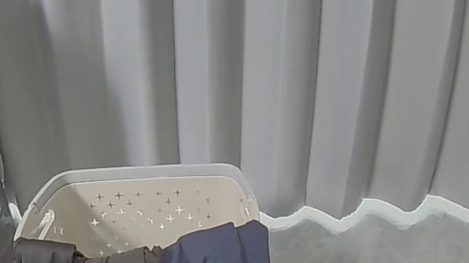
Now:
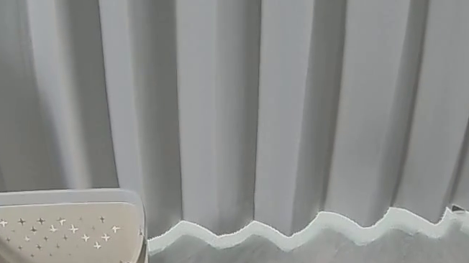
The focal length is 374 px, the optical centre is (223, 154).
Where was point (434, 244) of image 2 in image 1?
[467, 226]
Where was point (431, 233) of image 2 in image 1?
[463, 217]
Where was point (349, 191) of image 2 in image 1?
[392, 179]
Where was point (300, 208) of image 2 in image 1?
[351, 193]
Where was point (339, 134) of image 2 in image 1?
[385, 123]
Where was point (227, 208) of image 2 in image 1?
[284, 193]
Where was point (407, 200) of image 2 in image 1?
[442, 188]
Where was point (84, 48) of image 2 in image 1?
[160, 39]
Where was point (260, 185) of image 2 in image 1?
[313, 172]
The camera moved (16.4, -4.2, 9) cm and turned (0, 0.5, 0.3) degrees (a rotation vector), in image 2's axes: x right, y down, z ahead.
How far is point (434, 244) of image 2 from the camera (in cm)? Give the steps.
Same point in image 1: (467, 226)
Lens distortion: too large to triangulate
Depth by eye ≈ 102.6 cm
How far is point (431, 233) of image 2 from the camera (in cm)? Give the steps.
Same point in image 1: (463, 217)
Lens distortion: too large to triangulate
Depth by eye ≈ 106.7 cm
